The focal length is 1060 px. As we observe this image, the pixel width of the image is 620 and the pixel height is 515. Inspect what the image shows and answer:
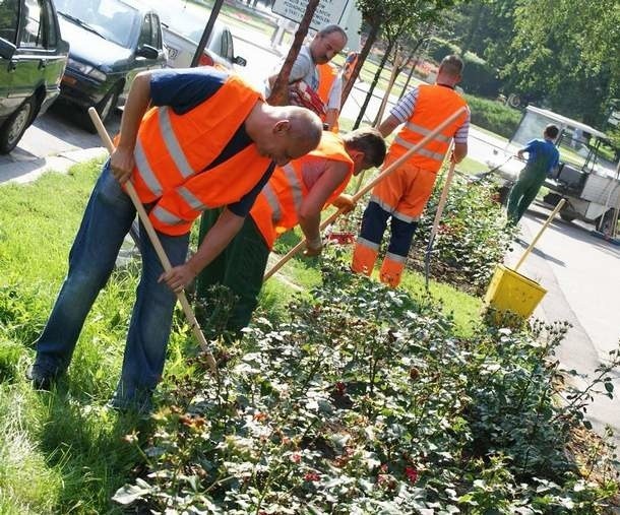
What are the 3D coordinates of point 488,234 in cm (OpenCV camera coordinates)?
(219, -29, 1298)

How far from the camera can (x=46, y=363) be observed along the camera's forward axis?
177 inches

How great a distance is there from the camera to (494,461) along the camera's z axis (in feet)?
13.5

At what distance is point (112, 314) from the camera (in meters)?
5.53

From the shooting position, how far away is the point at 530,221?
2252cm

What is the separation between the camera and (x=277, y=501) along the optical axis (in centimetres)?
366

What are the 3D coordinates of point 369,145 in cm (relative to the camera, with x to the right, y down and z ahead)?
(33, -63, 591)

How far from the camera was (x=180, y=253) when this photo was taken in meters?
4.64

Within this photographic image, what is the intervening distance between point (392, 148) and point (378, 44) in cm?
3975

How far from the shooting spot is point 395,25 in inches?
664

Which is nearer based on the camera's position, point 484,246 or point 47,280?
point 47,280

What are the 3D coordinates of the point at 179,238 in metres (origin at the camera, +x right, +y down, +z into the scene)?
(-0.57, -0.08, 4.62)

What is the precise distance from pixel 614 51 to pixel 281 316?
21.6 meters

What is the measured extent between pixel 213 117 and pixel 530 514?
1.99m

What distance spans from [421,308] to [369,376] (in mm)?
1569

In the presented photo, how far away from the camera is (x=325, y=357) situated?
4.65 meters

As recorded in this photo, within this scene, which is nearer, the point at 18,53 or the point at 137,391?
the point at 137,391

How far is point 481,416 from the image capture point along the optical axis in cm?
566

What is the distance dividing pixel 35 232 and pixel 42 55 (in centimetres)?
351

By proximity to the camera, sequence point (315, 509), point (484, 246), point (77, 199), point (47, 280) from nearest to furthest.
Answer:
point (315, 509) < point (47, 280) < point (77, 199) < point (484, 246)

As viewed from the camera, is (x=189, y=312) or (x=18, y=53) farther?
(x=18, y=53)

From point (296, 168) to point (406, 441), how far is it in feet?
6.29

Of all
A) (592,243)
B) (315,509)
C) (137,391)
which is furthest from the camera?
(592,243)
